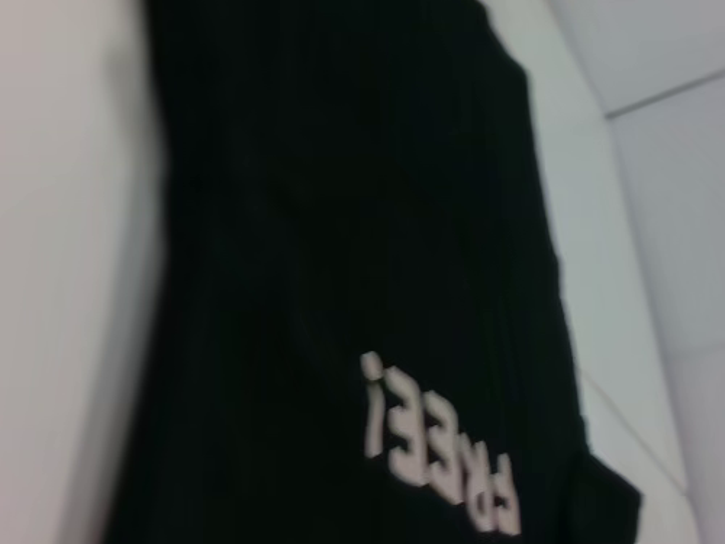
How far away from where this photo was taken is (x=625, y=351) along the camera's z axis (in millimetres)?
925

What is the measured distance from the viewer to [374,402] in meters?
0.396

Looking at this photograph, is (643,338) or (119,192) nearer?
(119,192)

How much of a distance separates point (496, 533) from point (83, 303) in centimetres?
30.2

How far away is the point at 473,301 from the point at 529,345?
0.294 feet

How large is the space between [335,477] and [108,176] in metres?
0.145

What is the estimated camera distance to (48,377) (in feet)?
0.784

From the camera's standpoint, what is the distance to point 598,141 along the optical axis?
1185 millimetres

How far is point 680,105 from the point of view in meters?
1.240

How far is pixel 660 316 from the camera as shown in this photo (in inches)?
44.30

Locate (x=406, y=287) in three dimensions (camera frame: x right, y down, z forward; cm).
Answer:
(2.3, 0.8, 46.8)

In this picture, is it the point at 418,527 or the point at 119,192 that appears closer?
the point at 119,192

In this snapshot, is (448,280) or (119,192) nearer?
(119,192)

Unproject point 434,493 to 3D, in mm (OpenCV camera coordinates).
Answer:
(35, 107, 425)

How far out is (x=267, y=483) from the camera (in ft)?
0.989

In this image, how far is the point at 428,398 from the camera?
45.4cm

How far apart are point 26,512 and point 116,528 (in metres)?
0.030

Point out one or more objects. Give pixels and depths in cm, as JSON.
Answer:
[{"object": "shirt", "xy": [329, 303], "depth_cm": 38.5}]
